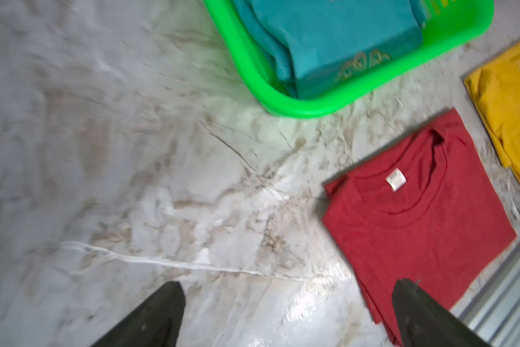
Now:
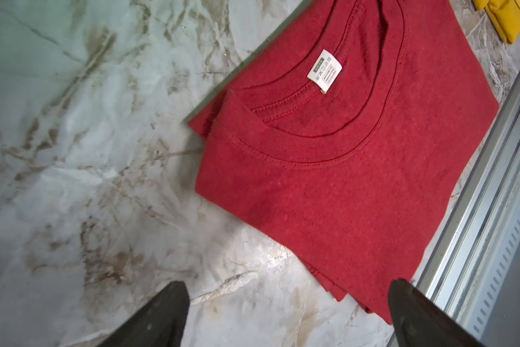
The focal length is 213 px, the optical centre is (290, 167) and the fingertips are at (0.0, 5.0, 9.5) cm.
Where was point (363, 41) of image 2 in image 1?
[420, 170]
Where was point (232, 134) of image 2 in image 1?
[345, 197]
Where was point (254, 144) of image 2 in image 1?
[353, 206]
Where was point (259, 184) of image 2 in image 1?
[351, 227]
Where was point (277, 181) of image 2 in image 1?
[359, 229]
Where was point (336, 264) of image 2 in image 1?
[381, 294]
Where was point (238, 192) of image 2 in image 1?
[340, 227]
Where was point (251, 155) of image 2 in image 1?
[350, 210]
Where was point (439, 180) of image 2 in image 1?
[460, 270]
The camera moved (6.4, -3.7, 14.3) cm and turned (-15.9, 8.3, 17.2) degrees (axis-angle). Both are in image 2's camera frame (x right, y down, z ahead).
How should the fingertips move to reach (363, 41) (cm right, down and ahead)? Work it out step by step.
Same point in image 1: (420, 170)
Lens distortion: small, but non-square pixels can throw off triangulation
Depth by eye: about 18.3 cm
Right of the camera: about 6.3 cm
Down from the camera: about -10.2 cm
From the fingertips = (right, down, depth) - fingertips = (6.3, -10.2, 18.3) - (0.0, 5.0, 9.5) = (6.3, -15.2, 8.8) cm
Is that point where the fingertips would close? no
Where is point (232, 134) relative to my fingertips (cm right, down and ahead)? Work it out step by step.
Same point in image 1: (345, 197)
Lens distortion: small
With the camera's turn undone = (345, 197) rotated by (15.9, -8.3, -17.2) degrees = (311, 125)
Parallax in x = 311 - 232 = 79 px
Pixels from centre = 311 - 290 = 21 px
Depth = (focal length * move right - pixels from centre * move ahead) / parallax = (213 * 6.4 - 21 * 14.3) / 79 = (1363.2 - 300.3) / 79 = 1062.9 / 79 = 13.5 cm
Right of the camera = (x - centre x) * depth / focal length = (232 - 290) * 13.5 / 213 = -3.7 cm
Down from the camera = (y - centre y) * depth / focal length = (134 - 167) * 13.5 / 213 = -2.1 cm
From the fingertips = (right, down, depth) - fingertips = (-3.7, -2.1, 13.5) - (0.0, 5.0, 9.5) = (-3.7, -7.1, 4.0) cm
Is that point where the fingertips would close? no
